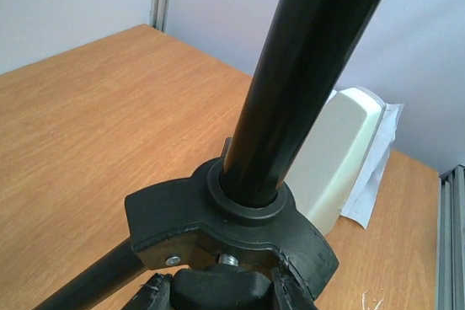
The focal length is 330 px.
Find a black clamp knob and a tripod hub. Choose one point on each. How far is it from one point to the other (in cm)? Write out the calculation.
Black clamp knob: pixel (220, 301), depth ≈ 8.2 cm
Tripod hub: pixel (196, 221), depth ≈ 9.7 cm
Gap in the image plane ≈ 1.9 cm
Depth gap = 9.7 − 8.2 = 1.5 cm
Total distance = √(gap in the image plane² + depth gap²) = √(1.9² + 1.5²) = 2.4 cm
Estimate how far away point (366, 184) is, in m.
0.52
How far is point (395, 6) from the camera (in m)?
0.55
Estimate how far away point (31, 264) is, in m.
0.33
